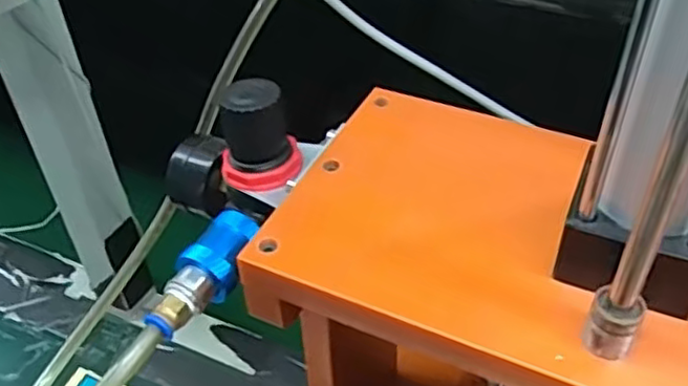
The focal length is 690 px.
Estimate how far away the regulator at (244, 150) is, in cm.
31.6
